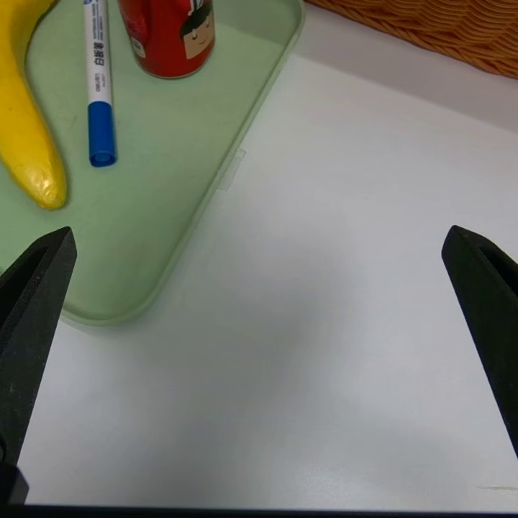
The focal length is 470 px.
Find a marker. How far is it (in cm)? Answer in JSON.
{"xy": [103, 152], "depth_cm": 27.9}
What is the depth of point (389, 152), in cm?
29.1
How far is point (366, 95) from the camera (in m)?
0.306
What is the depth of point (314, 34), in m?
0.324
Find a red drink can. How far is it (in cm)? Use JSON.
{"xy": [170, 24], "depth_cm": 26.7}
